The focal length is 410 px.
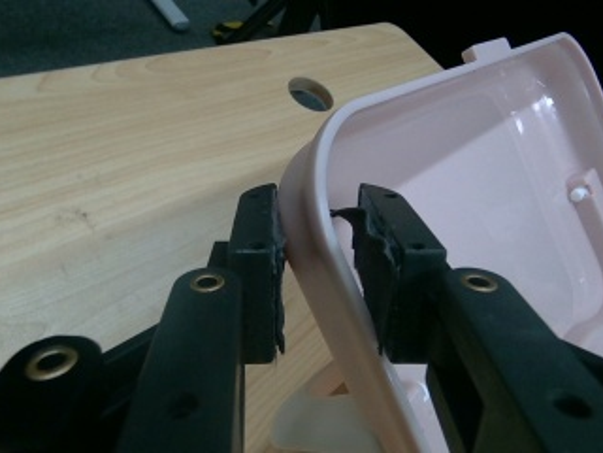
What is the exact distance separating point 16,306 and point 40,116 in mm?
141

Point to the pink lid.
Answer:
(473, 201)

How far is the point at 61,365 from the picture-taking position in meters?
0.06

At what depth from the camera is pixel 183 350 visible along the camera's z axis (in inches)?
2.34

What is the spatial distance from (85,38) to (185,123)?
1214 millimetres

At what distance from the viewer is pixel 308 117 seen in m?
0.39

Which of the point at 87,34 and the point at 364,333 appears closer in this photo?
the point at 364,333

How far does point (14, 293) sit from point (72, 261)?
3.3cm

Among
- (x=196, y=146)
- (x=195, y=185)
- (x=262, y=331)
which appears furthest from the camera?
(x=196, y=146)

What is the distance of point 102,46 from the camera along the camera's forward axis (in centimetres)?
126.9

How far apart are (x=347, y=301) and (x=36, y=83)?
30.6 cm

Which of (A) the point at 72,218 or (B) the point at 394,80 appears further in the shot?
(B) the point at 394,80

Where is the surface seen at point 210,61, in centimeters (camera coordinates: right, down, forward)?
(-8.6, -15.5, 38.1)

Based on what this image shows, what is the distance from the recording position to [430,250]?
0.08 meters

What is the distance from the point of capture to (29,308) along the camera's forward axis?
0.698ft

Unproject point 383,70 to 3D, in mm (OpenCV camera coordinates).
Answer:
(98, -187, 493)

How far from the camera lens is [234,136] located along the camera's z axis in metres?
0.34

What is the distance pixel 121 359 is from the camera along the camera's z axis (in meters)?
0.07
